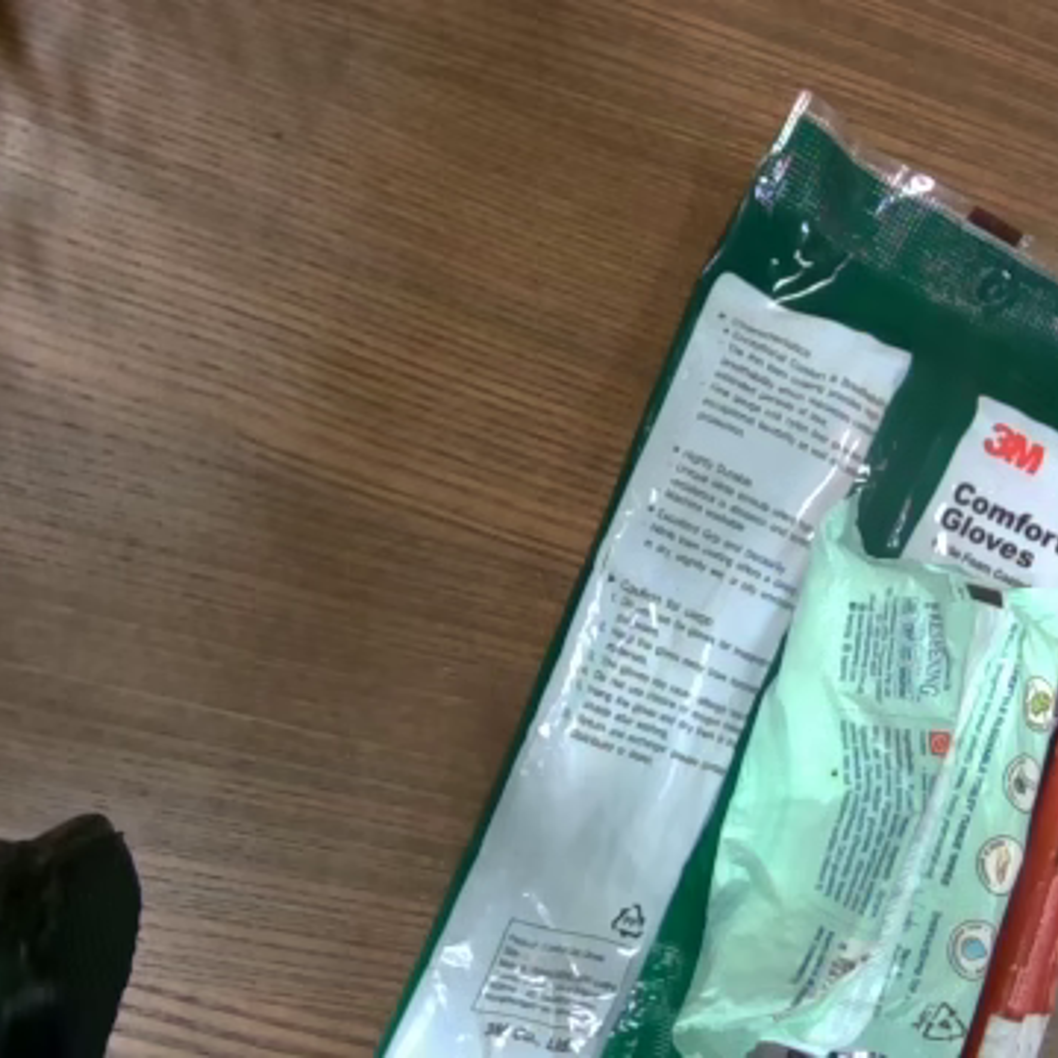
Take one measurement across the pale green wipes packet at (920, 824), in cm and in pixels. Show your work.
Physical span ~ 6.3 cm
Endpoints: (743, 771), (1021, 854)
Apparent span = sqrt((1021 - 743)**2 + (854 - 771)**2) = 290 px
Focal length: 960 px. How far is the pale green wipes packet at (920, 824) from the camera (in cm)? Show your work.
Distance = focal length * physical span / apparent span = 960 * 6.3 / 290 = 20.9 cm
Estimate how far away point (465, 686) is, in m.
0.23
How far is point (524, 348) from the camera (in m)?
0.23
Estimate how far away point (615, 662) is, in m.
0.22
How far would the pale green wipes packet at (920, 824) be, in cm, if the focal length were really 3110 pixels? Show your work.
Distance = focal length * physical span / apparent span = 3110 * 6.3 / 290 = 67.6 cm
